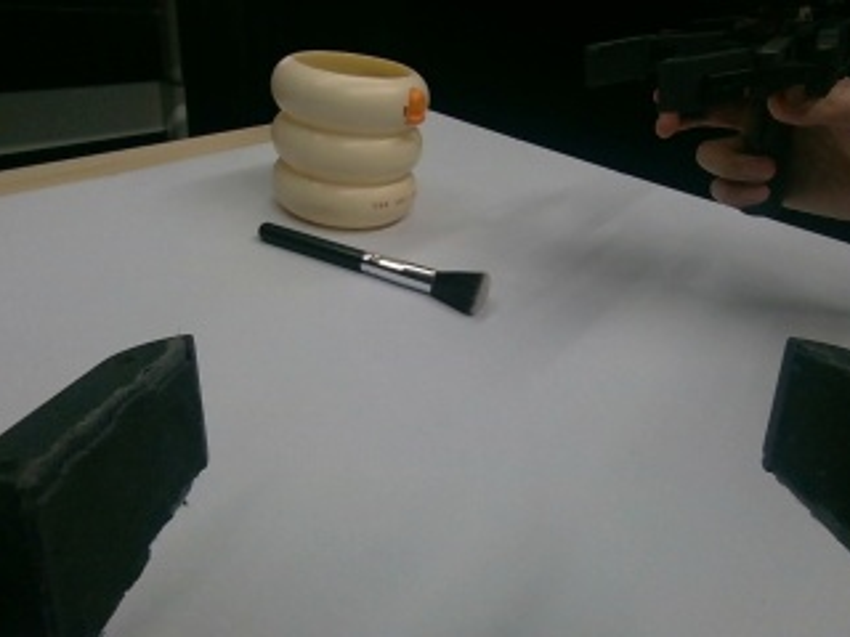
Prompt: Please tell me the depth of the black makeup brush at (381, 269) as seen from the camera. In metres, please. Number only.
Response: 0.345

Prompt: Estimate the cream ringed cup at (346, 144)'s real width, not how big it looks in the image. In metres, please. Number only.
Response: 0.097

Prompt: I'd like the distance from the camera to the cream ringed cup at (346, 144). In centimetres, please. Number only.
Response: 36.0

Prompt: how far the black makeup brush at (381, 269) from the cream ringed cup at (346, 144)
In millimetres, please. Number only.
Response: 84

